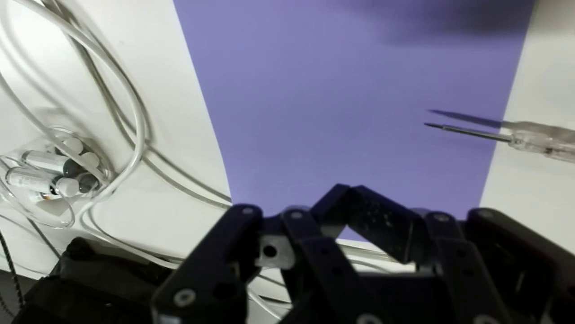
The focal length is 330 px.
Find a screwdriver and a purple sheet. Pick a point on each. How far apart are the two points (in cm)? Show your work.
Screwdriver: pixel (526, 141), depth ≈ 26.0 cm
Purple sheet: pixel (326, 73), depth ≈ 27.5 cm
Difference in the image plane ≈ 16.6 cm
Depth difference = 27.5 - 26.0 = 1.5 cm
Straight-line distance = √(difference in the image plane² + depth difference²) = √(16.6² + 1.5²) = 16.7 cm
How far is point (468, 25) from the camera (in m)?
0.23
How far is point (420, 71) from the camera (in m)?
0.25
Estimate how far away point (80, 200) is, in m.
0.44
